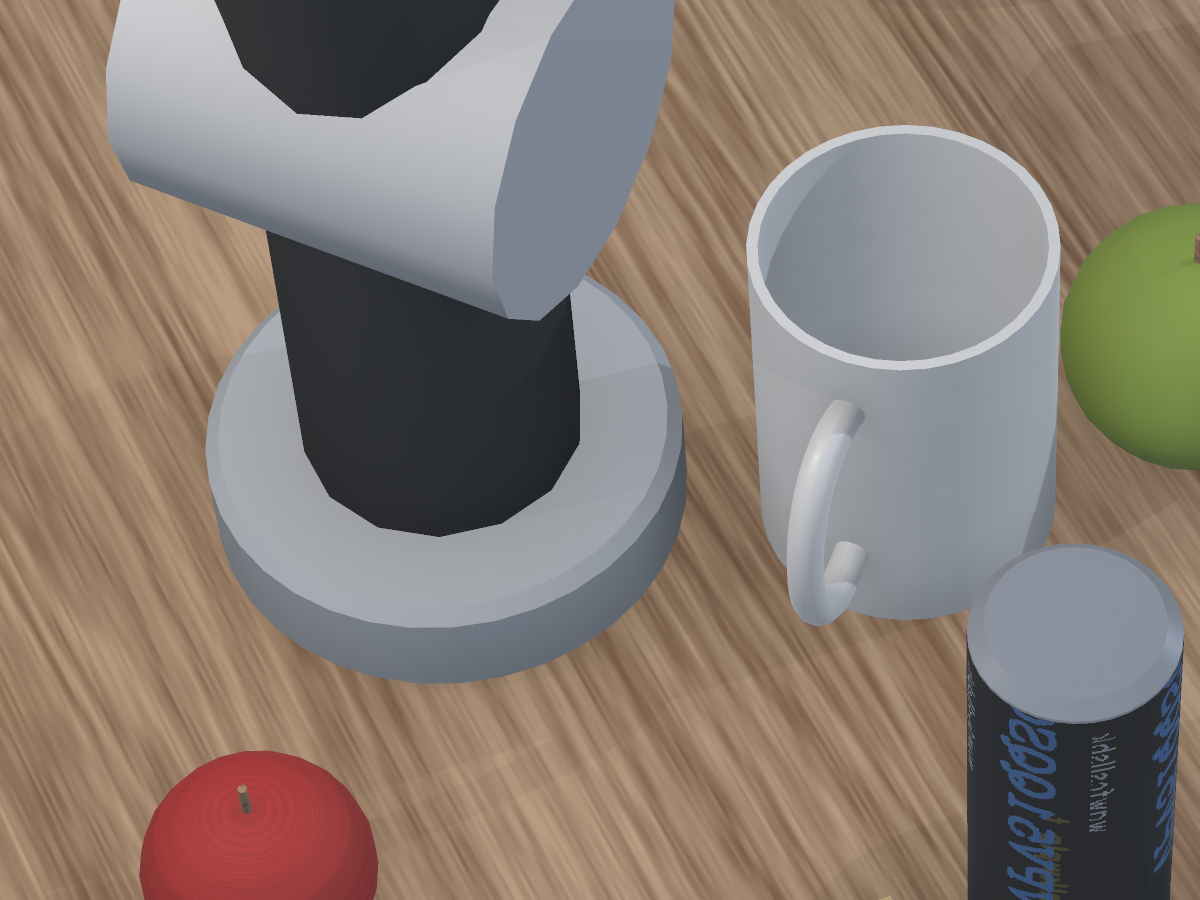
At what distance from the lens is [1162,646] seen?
1.278m

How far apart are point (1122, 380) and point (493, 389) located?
6.95 inches

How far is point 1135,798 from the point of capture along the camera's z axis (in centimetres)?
130.6

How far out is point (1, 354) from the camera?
152.3 cm

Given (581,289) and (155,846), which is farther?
(581,289)

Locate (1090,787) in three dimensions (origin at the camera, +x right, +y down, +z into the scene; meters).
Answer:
(0.121, 0.083, 1.295)

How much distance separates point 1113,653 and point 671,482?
201 millimetres

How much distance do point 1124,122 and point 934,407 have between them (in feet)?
0.687

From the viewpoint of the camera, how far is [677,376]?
1.504 metres

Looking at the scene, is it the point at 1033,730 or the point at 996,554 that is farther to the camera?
the point at 996,554

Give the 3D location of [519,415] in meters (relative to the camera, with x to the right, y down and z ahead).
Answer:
(-0.022, -0.009, 1.404)

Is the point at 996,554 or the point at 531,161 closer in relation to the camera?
the point at 531,161

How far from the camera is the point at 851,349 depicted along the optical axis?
4.844ft

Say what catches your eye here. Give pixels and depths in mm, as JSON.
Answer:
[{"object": "can", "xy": [1072, 728], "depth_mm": 1273}]

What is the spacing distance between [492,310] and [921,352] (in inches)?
8.15

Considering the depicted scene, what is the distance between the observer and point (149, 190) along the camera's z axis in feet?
5.107

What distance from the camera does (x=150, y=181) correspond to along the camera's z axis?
1.339 metres

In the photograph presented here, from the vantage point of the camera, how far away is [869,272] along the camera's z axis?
1451mm
